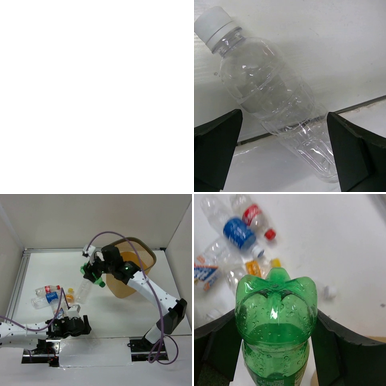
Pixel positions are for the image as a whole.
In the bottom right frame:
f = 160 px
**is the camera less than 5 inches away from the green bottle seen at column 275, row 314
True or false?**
True.

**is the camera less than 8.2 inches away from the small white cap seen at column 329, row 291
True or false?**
False.

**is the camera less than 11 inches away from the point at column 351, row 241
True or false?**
False.

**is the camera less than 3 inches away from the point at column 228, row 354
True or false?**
False.

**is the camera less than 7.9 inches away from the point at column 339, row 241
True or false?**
False.

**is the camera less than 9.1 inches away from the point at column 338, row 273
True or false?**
False.

